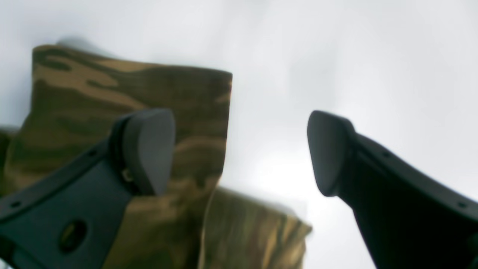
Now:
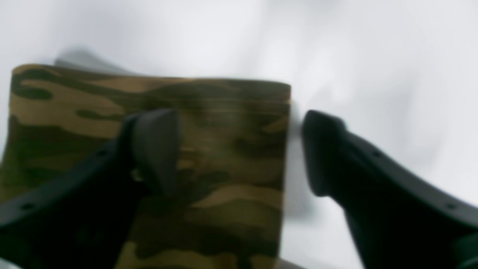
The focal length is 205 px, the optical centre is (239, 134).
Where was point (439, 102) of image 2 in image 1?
[309, 84]
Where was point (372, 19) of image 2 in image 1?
[272, 33]
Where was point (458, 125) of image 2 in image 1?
[318, 98]
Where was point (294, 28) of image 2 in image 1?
[226, 34]
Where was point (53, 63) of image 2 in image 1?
[41, 44]
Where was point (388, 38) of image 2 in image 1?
[281, 45]
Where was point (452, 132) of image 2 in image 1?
[316, 102]
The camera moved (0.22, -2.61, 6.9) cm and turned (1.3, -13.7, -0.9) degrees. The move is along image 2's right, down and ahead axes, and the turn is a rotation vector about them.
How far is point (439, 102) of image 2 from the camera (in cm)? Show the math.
Match in image 1: (309, 84)
Lens distortion: small
Corrected for the turn = (309, 84) rotated by (-1.3, 13.7, 0.9) degrees = (370, 85)
Disparity in x = 370 - 439 = -69 px
Pixels from centre = 370 - 239 = 131 px
Depth = (focal length * move right - pixels from centre * move ahead) / disparity = (205 * 0.22 - 131 * 6.9) / (-69) = (45.1 - 903.9) / (-69) = -858.8 / (-69) = 12.4 cm
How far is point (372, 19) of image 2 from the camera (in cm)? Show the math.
Match in image 1: (272, 33)
Lens distortion: small
Corrected for the turn = (272, 33) rotated by (-1.3, 13.7, 0.9) degrees = (326, 33)
Disparity in x = 326 - 372 = -46 px
Pixels from centre = 326 - 239 = 87 px
Depth = (focal length * move right - pixels from centre * move ahead) / disparity = (205 * 0.22 - 87 * 6.9) / (-46) = (45.1 - 600.3) / (-46) = -555.2 / (-46) = 12.1 cm
